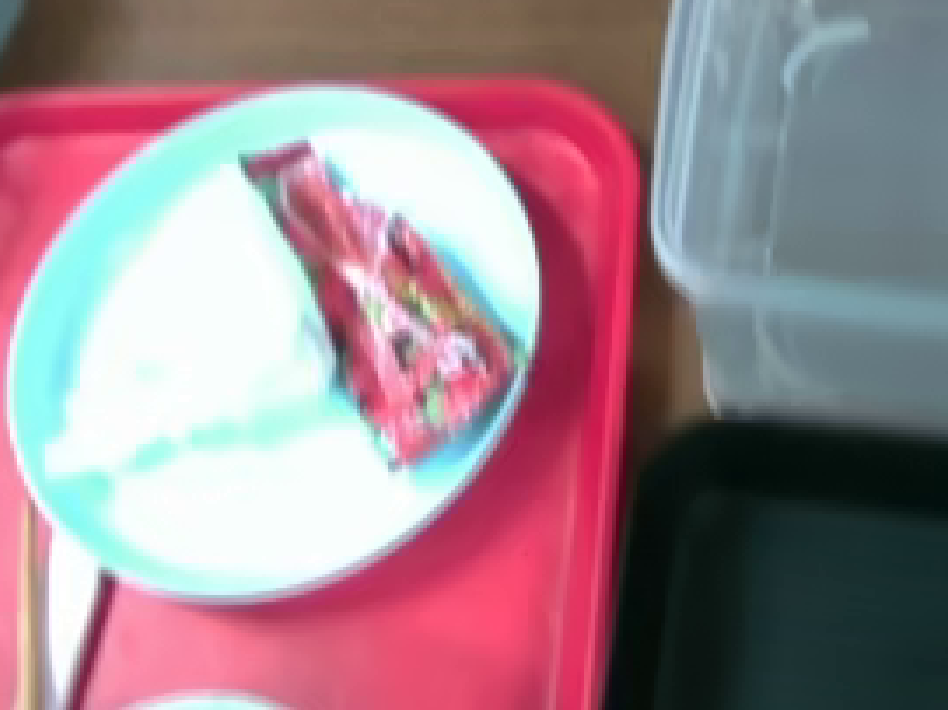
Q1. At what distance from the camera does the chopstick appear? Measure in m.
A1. 0.363

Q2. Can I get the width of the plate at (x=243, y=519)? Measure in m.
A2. 0.180

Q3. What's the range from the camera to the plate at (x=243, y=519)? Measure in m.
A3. 0.358

